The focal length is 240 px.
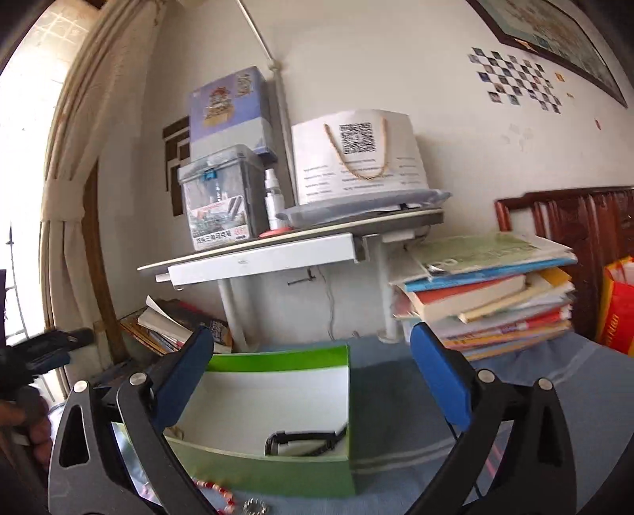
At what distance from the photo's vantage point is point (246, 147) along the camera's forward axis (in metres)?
0.403

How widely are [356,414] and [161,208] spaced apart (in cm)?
69.3

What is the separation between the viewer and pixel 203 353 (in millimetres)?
96

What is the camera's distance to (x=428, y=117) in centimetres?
48.0

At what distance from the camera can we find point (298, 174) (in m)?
0.430

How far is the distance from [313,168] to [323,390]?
1.206 feet

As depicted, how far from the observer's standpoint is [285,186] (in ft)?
1.689

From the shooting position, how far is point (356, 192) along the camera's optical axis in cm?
40.5

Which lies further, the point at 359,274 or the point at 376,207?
the point at 359,274

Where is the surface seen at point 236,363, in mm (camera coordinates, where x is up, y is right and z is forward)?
(-168, -122, 350)

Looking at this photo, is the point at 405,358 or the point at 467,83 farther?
the point at 467,83

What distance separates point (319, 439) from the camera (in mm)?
218

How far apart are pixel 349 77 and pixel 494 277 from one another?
56.8 centimetres

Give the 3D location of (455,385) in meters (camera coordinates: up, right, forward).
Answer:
(-0.043, 0.048, 0.063)

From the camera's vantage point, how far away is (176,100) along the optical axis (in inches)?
22.56

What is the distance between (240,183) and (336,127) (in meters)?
0.198

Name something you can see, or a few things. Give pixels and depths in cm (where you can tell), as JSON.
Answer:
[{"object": "small silver ring", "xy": [255, 507]}, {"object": "box", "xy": [277, 360], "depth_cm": 34.2}]

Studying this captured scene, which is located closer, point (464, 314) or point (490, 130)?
point (464, 314)
